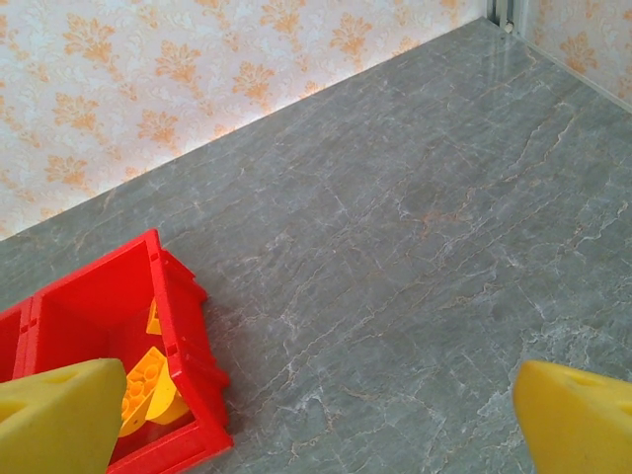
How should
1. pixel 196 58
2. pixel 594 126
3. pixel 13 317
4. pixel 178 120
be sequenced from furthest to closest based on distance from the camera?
1. pixel 178 120
2. pixel 196 58
3. pixel 594 126
4. pixel 13 317

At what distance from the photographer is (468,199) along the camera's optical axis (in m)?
0.345

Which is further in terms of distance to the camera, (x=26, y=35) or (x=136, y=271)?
(x=26, y=35)

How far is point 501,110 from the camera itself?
15.61 inches

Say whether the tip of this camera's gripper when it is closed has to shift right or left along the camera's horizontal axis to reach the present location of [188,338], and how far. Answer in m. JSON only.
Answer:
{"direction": "left", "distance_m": 0.099}

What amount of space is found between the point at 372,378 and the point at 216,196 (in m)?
0.279

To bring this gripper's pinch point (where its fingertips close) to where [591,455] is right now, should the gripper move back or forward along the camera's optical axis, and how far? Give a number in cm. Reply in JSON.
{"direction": "back", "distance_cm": 2.4}

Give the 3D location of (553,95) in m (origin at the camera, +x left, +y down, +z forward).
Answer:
(-0.236, -0.140, 0.387)

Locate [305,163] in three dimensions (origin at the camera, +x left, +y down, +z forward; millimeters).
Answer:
(16, -80, 439)

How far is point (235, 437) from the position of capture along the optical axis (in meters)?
0.287

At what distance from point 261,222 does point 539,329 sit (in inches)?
10.56

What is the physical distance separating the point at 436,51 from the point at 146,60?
35.8 cm

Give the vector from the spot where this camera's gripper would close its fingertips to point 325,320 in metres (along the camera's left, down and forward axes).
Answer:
(-0.004, 0.037, 0.227)

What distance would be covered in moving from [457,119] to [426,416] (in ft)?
0.968

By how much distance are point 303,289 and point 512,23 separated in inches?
18.17

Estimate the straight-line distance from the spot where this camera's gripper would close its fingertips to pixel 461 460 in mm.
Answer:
199

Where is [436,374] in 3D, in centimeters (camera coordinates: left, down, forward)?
(-8.2, 9.9, 27.0)

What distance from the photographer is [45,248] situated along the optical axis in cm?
50.2

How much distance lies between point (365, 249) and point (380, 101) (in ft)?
0.694

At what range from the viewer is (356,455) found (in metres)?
0.256

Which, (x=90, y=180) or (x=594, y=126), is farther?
(x=90, y=180)

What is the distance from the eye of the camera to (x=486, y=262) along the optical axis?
0.307 meters

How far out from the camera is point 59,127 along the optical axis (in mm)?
485

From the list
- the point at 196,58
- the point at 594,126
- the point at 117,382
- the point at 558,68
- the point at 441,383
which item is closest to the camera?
the point at 117,382

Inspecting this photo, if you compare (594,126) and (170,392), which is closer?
(170,392)

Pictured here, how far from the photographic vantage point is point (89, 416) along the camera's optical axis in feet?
0.259

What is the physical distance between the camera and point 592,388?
0.247ft
